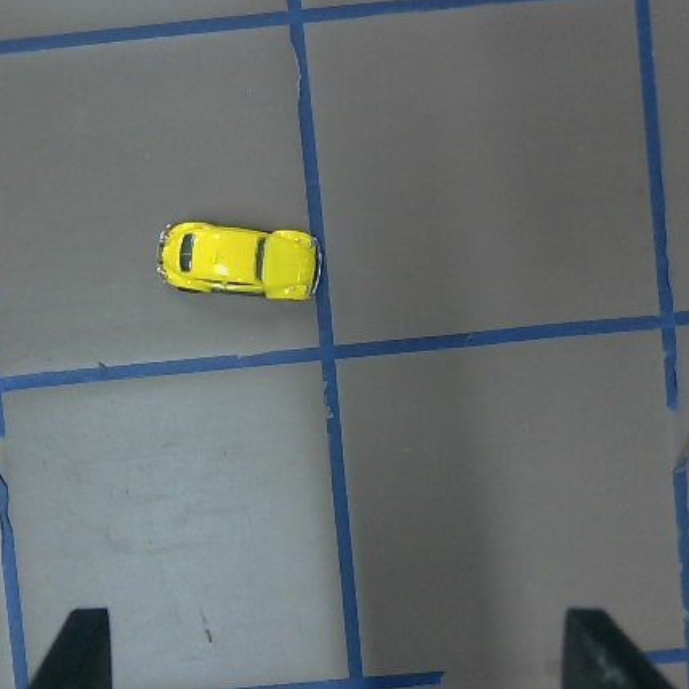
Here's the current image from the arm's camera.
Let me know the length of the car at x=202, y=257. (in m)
0.110 m
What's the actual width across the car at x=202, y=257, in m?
0.043 m
